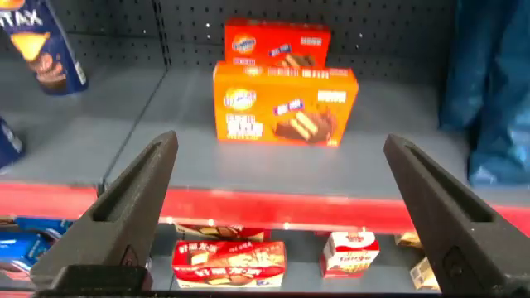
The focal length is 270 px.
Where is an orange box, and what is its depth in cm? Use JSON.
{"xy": [282, 104], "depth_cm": 35.0}
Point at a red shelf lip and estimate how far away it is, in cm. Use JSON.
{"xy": [266, 210], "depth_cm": 33.2}
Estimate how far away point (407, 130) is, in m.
0.43
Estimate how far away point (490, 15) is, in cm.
36.8
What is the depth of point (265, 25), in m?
0.47
